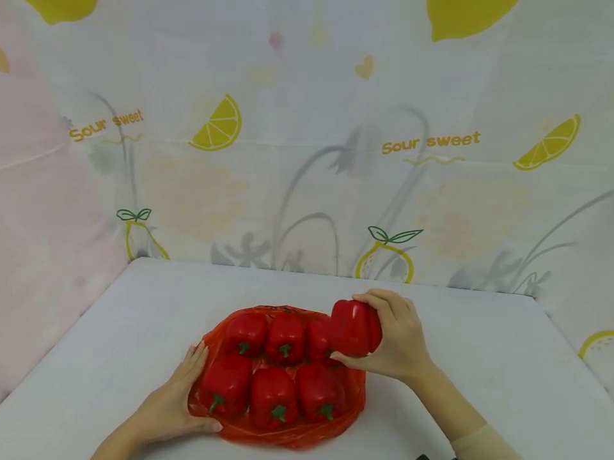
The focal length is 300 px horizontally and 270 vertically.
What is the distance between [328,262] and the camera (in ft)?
2.333

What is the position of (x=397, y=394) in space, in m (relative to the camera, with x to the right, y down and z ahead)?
(0.147, 0.298, 0.490)

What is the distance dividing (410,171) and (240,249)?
409 mm

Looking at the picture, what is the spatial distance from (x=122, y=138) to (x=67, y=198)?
0.162m

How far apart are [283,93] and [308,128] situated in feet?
0.244

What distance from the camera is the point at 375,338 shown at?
378 millimetres

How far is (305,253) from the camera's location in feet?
2.288

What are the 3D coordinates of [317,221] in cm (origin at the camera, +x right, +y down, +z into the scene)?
(2.2, -2.0, 65.1)

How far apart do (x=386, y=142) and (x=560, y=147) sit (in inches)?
11.72

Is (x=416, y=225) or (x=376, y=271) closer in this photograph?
(x=416, y=225)

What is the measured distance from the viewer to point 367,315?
1.269 feet

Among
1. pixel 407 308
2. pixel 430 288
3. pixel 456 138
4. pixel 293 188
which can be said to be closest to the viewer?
pixel 407 308

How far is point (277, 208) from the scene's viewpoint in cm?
62.9

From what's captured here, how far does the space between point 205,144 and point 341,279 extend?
1.459ft

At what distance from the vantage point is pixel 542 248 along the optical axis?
25.36 inches

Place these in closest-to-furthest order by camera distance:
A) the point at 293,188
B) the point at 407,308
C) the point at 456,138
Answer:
the point at 407,308 < the point at 456,138 < the point at 293,188

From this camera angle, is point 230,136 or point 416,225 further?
point 416,225

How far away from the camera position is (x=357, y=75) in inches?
18.48

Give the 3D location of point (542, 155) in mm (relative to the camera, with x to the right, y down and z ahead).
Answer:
(413, -146, 533)

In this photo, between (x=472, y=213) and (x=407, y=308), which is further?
(x=472, y=213)

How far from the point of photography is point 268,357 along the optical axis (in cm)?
51.6

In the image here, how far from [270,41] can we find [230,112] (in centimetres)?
13.6

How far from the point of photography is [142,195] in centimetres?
65.8
